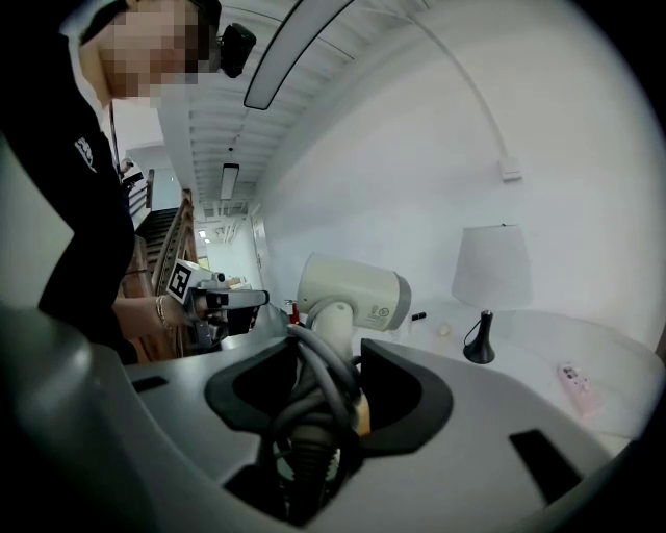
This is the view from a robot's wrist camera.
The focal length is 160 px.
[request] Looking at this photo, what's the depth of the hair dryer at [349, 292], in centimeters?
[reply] 14.3 centimeters
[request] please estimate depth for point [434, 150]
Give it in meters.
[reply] 0.598 meters
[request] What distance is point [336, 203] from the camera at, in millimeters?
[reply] 1224 millimeters
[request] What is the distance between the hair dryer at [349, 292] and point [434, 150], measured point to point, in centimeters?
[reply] 88.3 centimeters
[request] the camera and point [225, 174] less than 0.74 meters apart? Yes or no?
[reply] no
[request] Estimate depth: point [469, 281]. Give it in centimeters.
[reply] 28.8 centimeters
